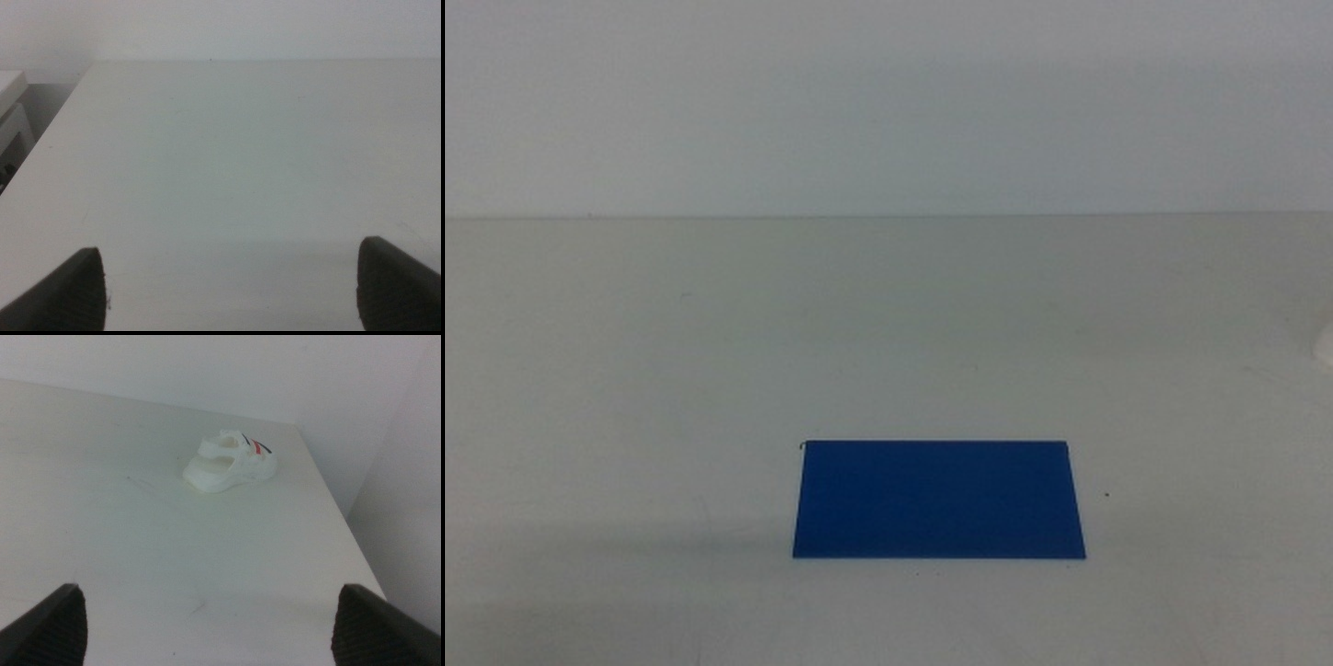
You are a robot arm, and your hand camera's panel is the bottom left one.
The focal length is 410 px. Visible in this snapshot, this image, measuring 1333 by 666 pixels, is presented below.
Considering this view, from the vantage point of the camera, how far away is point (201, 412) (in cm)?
63.9

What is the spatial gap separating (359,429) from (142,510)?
1.410 ft

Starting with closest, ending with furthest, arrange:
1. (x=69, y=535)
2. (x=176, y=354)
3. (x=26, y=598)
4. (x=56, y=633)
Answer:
(x=56, y=633) → (x=26, y=598) → (x=69, y=535) → (x=176, y=354)

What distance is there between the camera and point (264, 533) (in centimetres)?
41.0

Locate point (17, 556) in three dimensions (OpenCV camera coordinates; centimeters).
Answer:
(-15.8, 4.4, 31.6)

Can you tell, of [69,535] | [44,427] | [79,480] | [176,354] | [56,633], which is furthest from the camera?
[176,354]

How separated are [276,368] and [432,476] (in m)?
0.260

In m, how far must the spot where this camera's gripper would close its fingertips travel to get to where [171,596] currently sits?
0.204

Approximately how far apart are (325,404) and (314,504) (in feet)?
0.796

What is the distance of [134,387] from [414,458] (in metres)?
0.418

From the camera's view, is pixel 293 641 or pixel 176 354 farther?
pixel 176 354

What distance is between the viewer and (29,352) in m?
0.587

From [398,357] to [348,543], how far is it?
343mm

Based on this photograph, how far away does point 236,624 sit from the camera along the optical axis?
307 mm

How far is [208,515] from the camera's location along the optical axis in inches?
16.36

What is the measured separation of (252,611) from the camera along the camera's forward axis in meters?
0.320

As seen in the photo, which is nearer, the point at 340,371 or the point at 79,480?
the point at 79,480

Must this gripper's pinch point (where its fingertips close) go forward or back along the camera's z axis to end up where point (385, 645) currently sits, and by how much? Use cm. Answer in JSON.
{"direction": "back", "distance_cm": 2.5}

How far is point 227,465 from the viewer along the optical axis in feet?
1.567

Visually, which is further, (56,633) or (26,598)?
(26,598)

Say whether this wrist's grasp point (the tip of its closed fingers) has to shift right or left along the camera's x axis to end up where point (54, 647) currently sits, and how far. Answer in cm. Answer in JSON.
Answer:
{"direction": "left", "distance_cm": 3.5}

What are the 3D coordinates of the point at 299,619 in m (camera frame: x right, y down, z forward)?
(0.060, 0.091, 0.324)

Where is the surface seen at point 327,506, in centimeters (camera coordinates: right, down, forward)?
(12.1, 0.7, 48.1)

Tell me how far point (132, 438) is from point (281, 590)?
28.5cm

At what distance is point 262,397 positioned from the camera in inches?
25.46

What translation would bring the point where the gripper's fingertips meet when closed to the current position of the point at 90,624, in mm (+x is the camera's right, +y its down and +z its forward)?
(-87, 53, 160)

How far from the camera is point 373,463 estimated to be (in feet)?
2.340
